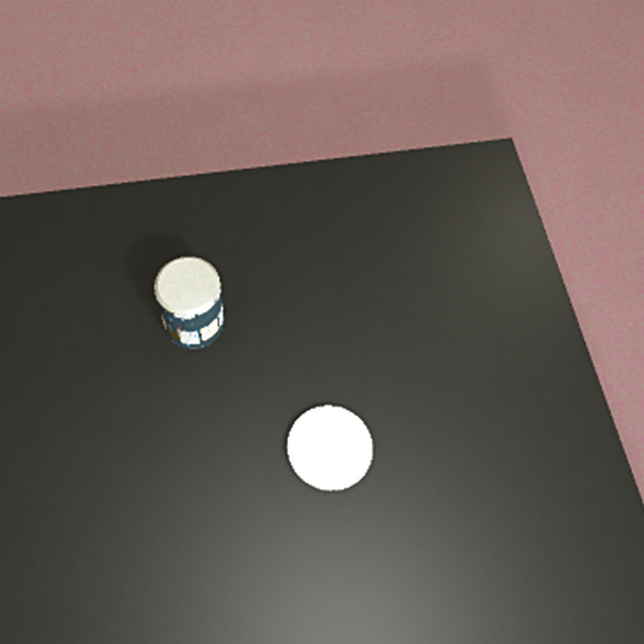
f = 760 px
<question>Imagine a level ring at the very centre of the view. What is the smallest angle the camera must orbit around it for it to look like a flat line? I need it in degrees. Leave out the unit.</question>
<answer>66</answer>
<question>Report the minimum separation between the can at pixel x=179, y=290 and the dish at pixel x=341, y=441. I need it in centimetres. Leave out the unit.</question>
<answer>14.5</answer>
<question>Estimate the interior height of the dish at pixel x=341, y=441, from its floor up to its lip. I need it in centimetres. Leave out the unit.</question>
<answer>1.4</answer>
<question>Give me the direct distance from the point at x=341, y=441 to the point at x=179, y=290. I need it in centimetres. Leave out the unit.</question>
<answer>25.7</answer>
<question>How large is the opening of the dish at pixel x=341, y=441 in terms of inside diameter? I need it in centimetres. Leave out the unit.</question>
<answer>9.3</answer>
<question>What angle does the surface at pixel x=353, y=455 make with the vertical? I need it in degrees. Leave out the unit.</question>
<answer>90</answer>
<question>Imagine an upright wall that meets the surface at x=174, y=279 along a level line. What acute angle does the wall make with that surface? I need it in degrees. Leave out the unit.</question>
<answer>90</answer>
